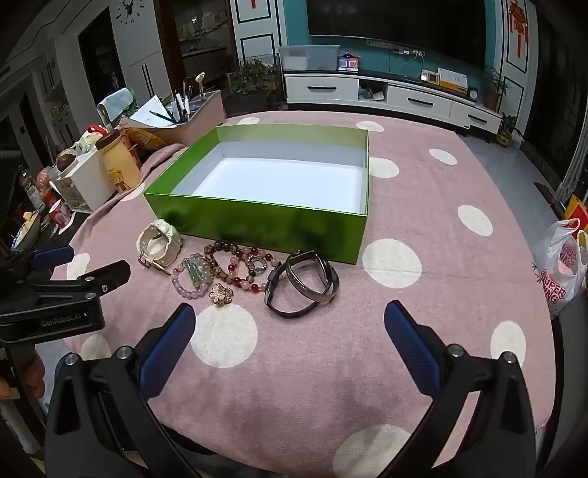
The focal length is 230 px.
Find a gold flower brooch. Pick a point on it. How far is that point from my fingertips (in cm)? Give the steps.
Where the fingertips would meet: at (292, 301), depth ≈ 12.9 cm
Gold flower brooch: at (221, 294), depth ≈ 21.9 cm
Forward = object depth − fingertip depth = 21.9 − 12.9 = 9.0 cm
Right of the fingertips ≈ -7.2 cm
Down from the fingertips ≈ 2.0 cm
Distance = √(forward² + right² + down²) = √(9.0² + (-7.2)² + 2.0²) = 11.7 cm
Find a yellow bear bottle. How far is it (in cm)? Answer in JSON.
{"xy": [118, 166], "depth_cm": 35.4}
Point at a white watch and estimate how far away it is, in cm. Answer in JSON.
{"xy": [160, 246], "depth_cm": 28.5}
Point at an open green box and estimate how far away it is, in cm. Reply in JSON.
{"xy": [254, 221], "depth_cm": 23.0}
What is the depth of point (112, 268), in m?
0.127
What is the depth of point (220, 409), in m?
0.152
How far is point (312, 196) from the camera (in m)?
0.320
